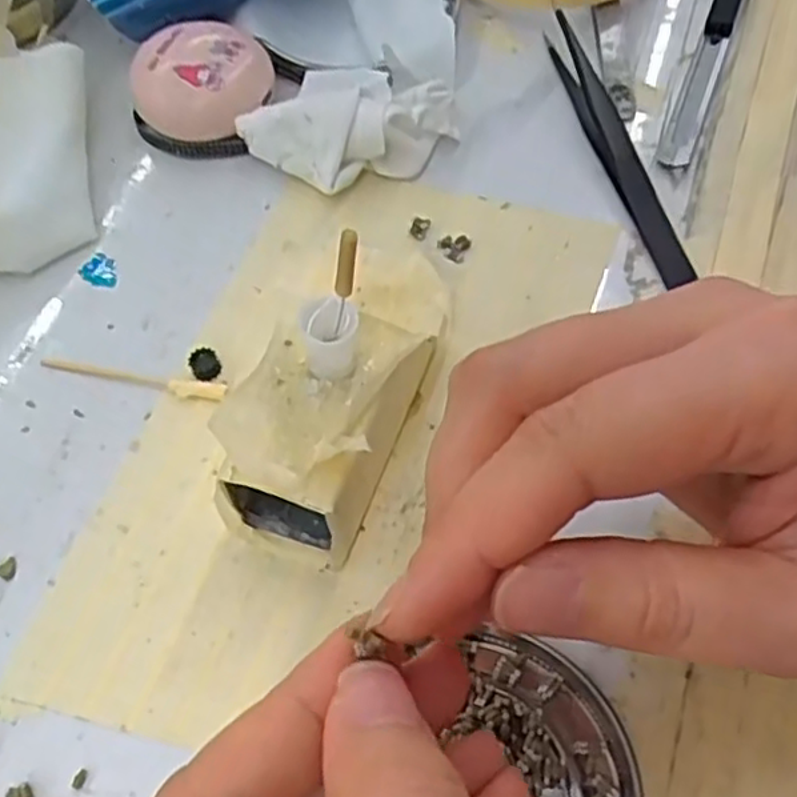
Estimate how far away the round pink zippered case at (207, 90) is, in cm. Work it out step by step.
Edges: (129, 80), (304, 80)
Real span ≈ 6.1 cm
Apparent span = 304 - 129 = 175 px
Focal length ≈ 810 px
Distance from the camera = focal length × real span / apparent span = 810 × 6.1 / 175 = 28.2 cm
